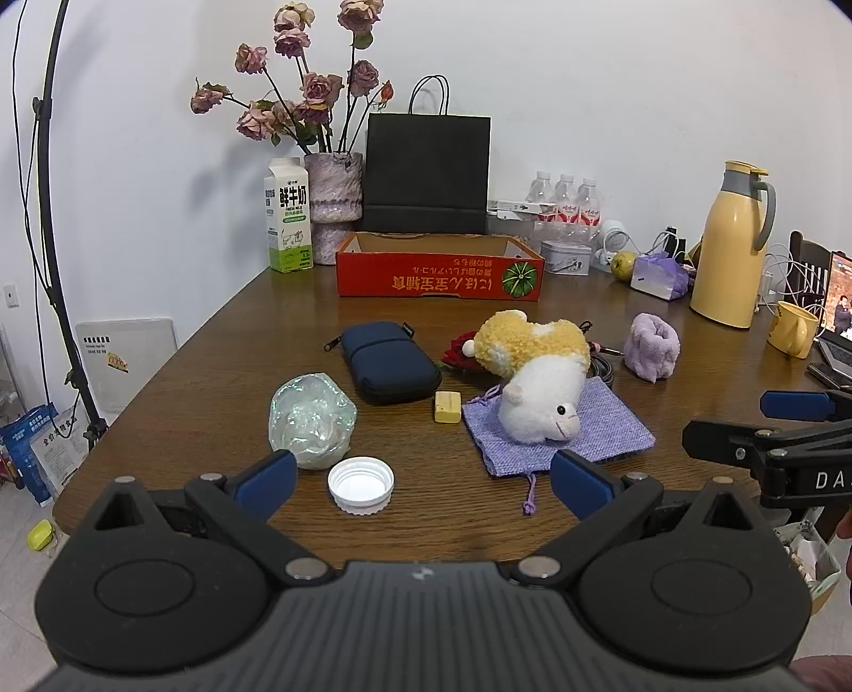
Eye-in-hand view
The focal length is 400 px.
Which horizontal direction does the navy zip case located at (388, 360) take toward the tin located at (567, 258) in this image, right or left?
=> right
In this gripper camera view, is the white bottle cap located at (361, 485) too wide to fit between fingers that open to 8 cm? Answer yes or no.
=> no
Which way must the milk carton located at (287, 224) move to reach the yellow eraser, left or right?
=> right
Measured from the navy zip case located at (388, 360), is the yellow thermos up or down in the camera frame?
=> up
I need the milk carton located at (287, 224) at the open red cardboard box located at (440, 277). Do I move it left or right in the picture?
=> right
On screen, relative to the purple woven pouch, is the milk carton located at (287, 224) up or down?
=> up
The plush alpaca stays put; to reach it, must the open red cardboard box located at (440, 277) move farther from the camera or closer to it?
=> closer
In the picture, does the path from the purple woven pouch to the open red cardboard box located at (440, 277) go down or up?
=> up
